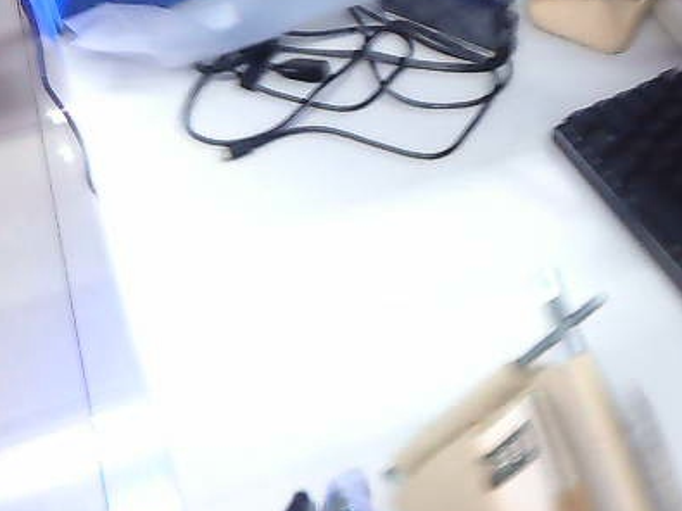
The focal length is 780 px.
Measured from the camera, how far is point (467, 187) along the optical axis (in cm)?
55.1

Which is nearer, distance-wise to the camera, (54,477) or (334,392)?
(334,392)

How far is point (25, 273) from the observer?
1.423 meters

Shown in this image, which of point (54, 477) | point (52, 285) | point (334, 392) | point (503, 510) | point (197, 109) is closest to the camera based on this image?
point (503, 510)

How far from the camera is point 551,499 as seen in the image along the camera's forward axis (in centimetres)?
32.8

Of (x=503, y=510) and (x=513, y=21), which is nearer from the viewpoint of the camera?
(x=503, y=510)

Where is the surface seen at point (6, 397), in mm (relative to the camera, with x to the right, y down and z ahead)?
(-522, 220, 1293)

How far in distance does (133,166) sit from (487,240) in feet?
0.830

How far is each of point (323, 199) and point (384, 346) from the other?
4.72 inches

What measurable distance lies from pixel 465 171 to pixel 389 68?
4.64 inches

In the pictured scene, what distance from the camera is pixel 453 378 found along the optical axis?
1.539 ft

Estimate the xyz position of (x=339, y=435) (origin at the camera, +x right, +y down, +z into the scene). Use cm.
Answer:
(-0.1, 10.1, 45.1)

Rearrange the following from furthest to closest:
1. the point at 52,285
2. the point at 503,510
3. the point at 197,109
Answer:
the point at 52,285, the point at 197,109, the point at 503,510

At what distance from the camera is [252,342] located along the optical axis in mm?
484

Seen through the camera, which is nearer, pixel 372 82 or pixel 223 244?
pixel 223 244

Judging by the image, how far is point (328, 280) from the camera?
0.508 metres

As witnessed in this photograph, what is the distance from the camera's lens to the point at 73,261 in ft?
4.702

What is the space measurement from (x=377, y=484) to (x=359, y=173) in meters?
0.219

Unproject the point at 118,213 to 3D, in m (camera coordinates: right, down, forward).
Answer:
(-0.149, -0.029, 0.538)

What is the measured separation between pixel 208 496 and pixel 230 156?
23.9 cm

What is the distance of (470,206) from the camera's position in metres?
0.541

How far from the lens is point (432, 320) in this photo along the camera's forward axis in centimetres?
49.1

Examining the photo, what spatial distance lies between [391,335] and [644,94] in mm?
262
